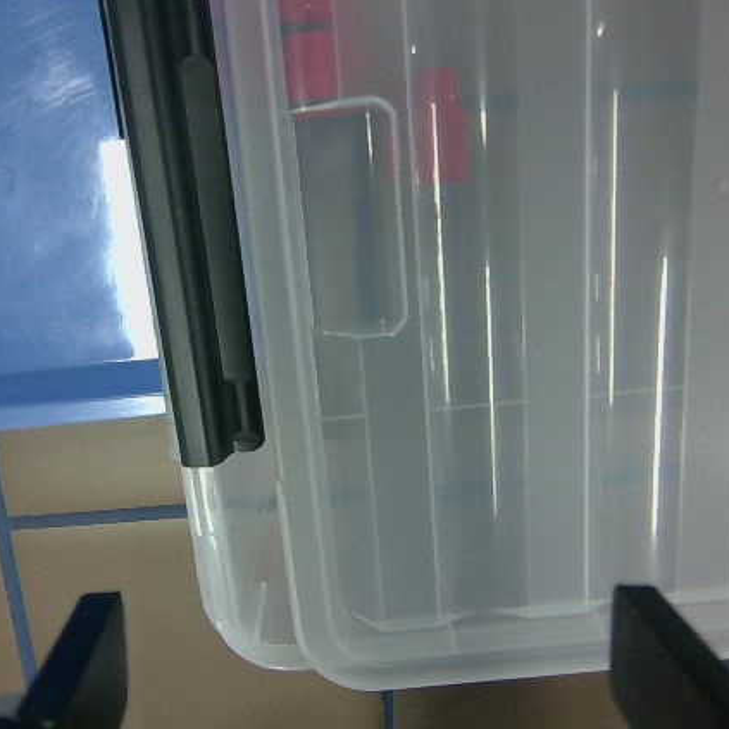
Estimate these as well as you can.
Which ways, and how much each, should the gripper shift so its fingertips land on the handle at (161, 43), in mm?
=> Left: 58 millimeters, up: 134 millimeters, forward: 113 millimeters.
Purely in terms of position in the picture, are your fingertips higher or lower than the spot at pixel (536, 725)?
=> Higher.
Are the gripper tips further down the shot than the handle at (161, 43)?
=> Yes.
